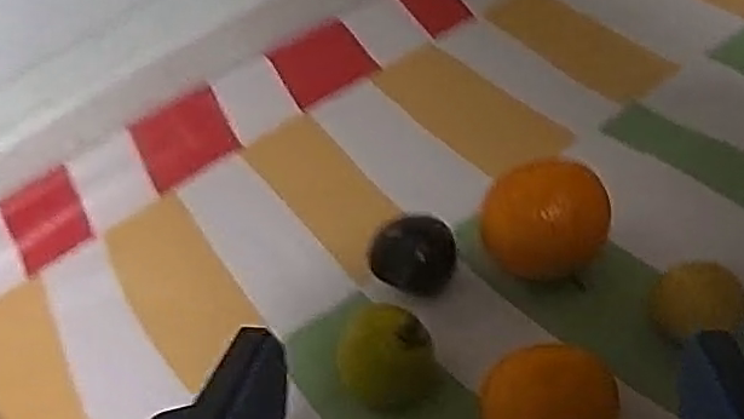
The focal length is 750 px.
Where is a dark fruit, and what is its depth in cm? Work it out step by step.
Position in the image: (413, 254)
Edge pixels: (373, 239), (455, 266)
Size in pixels = √((455 − 373)² + (266 − 239)²) = 86 px
Physical size ≈ 2.6 cm
Depth = focal length × physical size / size in pixels = 750 × 2.6 / 86 = 22.7 cm
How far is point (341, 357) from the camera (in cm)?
19.6
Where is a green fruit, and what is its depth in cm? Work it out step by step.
Position in the image: (385, 357)
Edge pixels: (388, 305), (388, 409)
Size in pixels = 409 − 305 = 104 px
Physical size ≈ 2.9 cm
Depth = focal length × physical size / size in pixels = 750 × 2.9 / 104 = 20.9 cm
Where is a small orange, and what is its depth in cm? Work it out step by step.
Position in the image: (547, 401)
Edge pixels: (479, 401), (618, 401)
Size in pixels = 618 − 479 = 139 px
Physical size ≈ 3.4 cm
Depth = focal length × physical size / size in pixels = 750 × 3.4 / 139 = 18.3 cm
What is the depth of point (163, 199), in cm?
29.3
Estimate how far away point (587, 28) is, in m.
0.34
